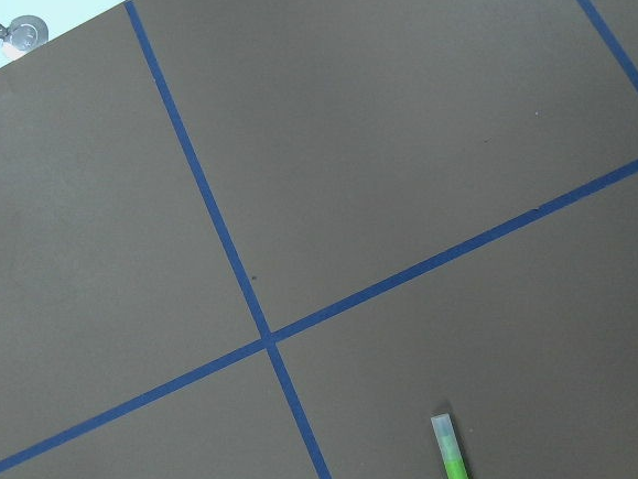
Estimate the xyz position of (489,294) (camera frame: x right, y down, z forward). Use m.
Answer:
(0.150, 0.048, 0.446)

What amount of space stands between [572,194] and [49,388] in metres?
0.522

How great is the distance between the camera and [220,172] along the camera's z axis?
50.8 cm

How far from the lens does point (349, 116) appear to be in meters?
0.496

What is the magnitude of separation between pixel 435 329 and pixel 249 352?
0.170 meters

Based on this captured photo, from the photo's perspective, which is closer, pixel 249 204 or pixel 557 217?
pixel 557 217

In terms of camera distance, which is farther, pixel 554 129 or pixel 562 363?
pixel 554 129

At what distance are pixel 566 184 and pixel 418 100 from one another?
0.508 feet

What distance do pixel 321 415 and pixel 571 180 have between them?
305 millimetres

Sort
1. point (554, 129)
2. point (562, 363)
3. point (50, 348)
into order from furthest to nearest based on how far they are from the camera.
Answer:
point (50, 348) > point (554, 129) > point (562, 363)

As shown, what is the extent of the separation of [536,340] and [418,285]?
10.9 cm

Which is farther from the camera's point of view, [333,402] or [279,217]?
[279,217]

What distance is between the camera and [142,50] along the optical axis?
0.547 meters

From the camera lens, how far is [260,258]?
48.6 cm

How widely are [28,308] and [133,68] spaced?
270 millimetres

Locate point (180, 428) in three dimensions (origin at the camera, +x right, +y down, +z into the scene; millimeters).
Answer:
(-127, 174, 469)

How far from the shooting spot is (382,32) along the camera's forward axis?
50.6 centimetres

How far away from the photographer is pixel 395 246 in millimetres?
467

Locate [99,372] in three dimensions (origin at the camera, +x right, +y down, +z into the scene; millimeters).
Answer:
(-210, 128, 491)

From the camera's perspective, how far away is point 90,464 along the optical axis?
1.565 ft

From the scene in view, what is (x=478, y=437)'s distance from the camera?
1.402 feet

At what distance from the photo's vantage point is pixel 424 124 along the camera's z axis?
1.584 feet

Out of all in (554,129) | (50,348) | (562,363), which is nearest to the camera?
(562,363)
